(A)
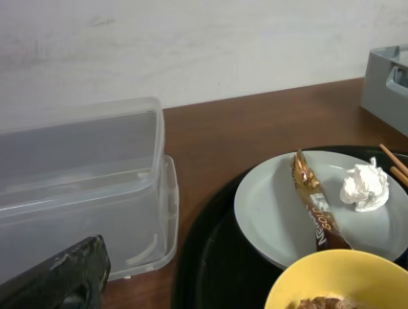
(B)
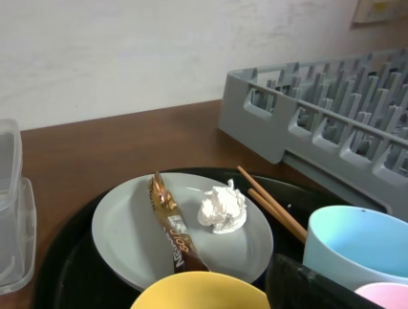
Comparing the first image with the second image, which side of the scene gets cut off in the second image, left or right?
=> Left.
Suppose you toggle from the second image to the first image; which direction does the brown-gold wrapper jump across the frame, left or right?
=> Right.
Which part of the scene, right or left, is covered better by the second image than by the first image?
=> Right.
